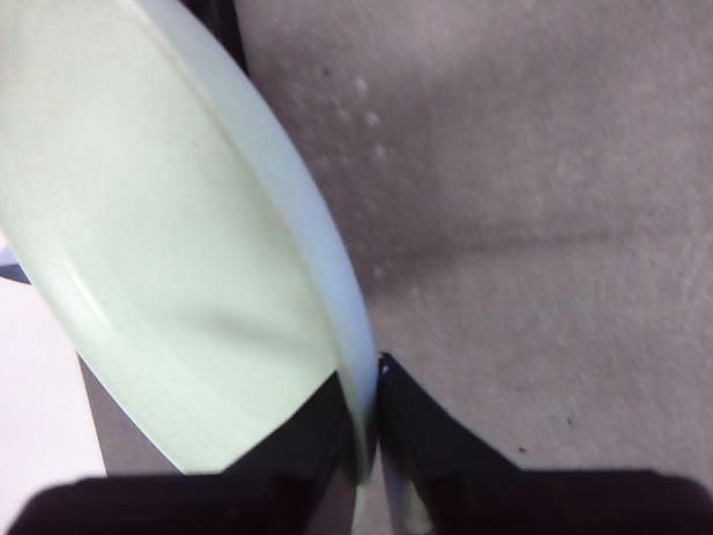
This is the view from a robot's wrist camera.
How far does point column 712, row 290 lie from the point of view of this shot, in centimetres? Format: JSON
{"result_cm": 27.0}

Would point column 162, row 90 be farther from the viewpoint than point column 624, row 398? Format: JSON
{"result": false}

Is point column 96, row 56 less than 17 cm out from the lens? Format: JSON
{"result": true}

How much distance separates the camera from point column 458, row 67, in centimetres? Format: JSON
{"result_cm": 33.0}

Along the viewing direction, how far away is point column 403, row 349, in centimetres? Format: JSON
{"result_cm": 40.3}

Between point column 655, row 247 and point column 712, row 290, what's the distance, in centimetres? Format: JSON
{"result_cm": 3.5}

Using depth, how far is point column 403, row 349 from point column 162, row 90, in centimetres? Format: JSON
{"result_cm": 31.1}

